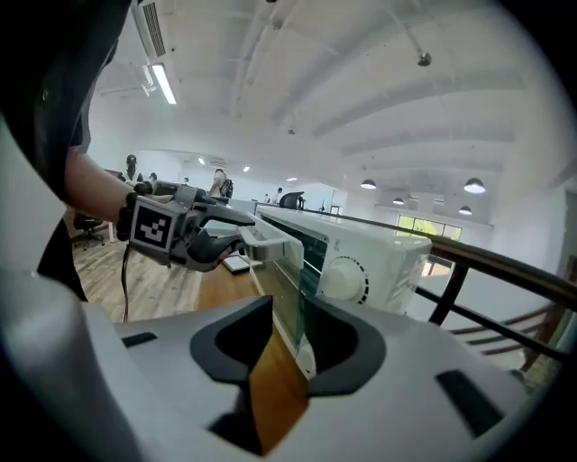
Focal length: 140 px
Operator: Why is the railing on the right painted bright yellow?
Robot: The railing on the right isn't bright yellow; it is dark.
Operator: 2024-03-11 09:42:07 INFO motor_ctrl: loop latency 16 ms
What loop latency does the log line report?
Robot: 16 ms
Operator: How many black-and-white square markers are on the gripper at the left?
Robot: There is one black-and-white square marker on it.
Operator: Which object lies further away from the lens, the spot @ column 344, row 278 or pixel column 196, row 220?
Robot: Of the two, the spot @ column 344, row 278 and pixel column 196, row 220, the farther is pixel column 196, row 220.
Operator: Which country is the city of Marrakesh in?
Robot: Marrakesh is in Morocco.
Operator: What's the camera depth reading for pixel column 385, row 170? A rough figure will do.
Robot: Pixel column 385, row 170 sits 4.1 m from the camera.
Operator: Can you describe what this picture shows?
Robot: A fisheye view of a bright indoor space shows a person's arm beside a gripper device reaching toward a white oven-like appliance on a wooden surface, with a dark railing behind it.
